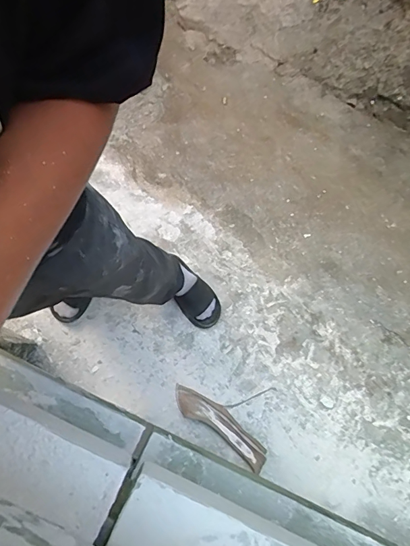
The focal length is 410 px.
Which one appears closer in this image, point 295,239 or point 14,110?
point 14,110

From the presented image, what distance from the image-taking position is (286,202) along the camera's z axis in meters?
1.455

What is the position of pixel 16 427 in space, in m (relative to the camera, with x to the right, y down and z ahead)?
(-0.234, 0.192, 0.503)

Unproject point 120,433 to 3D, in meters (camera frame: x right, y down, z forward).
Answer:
(-0.160, 0.303, 0.766)

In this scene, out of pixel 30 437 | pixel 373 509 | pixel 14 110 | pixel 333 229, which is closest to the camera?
pixel 14 110

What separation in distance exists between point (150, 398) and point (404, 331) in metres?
0.873

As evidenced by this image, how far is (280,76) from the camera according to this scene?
1.498m

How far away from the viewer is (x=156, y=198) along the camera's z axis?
143.3 cm

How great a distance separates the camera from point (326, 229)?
143.8 centimetres

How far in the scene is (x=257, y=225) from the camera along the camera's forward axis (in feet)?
4.705

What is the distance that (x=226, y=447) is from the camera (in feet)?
4.054

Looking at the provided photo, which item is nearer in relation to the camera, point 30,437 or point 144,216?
point 30,437

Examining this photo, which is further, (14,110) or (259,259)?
(259,259)

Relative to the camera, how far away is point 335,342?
4.488ft

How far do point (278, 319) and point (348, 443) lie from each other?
17.52 inches

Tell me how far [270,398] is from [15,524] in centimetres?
109.0

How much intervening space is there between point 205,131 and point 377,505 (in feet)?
4.425

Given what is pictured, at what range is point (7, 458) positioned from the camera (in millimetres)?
492

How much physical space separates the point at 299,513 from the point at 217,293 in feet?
2.368

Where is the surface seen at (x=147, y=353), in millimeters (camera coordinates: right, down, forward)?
(-185, 259, 1302)

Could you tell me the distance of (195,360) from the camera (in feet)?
4.283

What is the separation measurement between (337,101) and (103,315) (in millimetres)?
1136

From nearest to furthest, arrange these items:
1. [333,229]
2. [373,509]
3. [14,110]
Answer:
[14,110] → [373,509] → [333,229]
